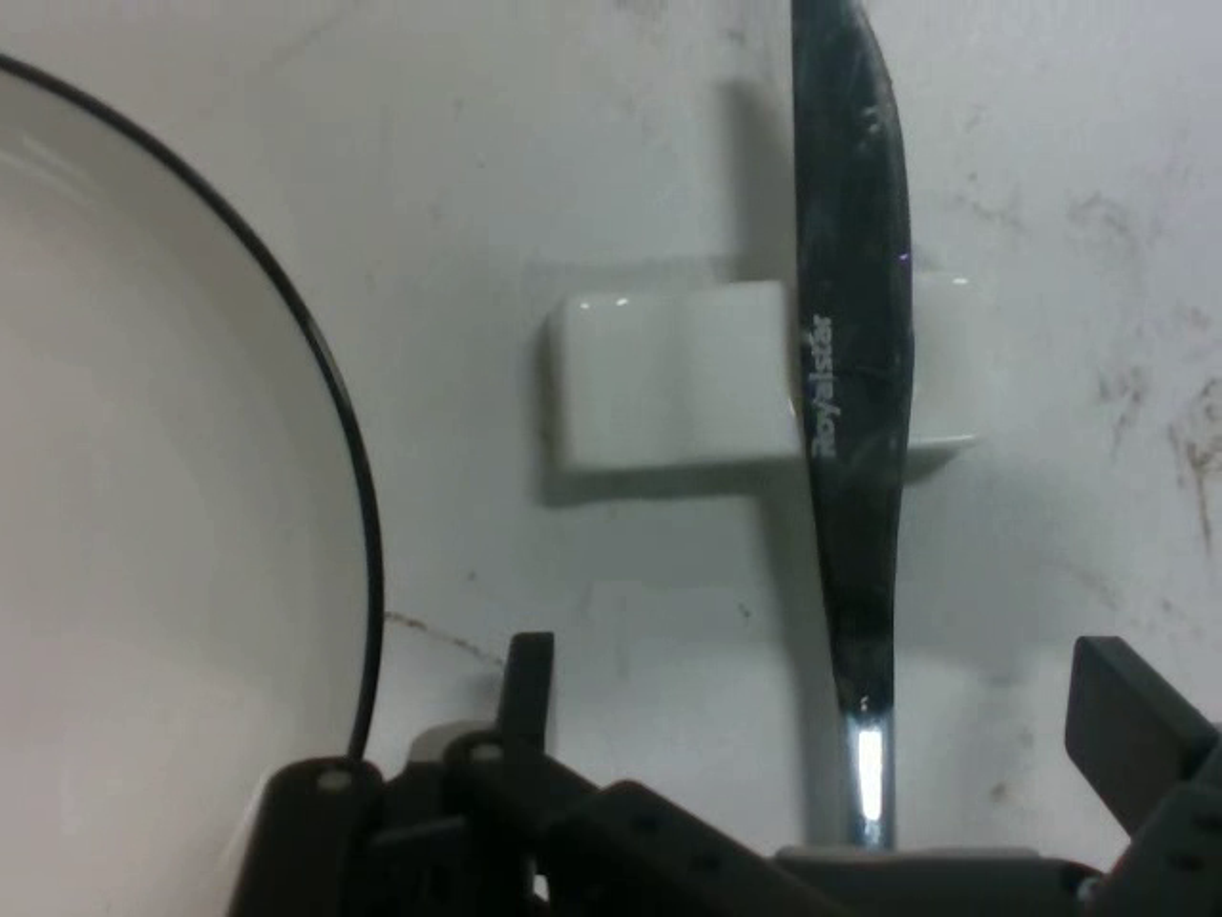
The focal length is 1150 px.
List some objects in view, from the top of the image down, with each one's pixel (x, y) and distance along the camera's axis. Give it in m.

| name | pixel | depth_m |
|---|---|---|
| silver table knife | [852, 203] | 0.185 |
| white plate | [191, 566] | 0.198 |

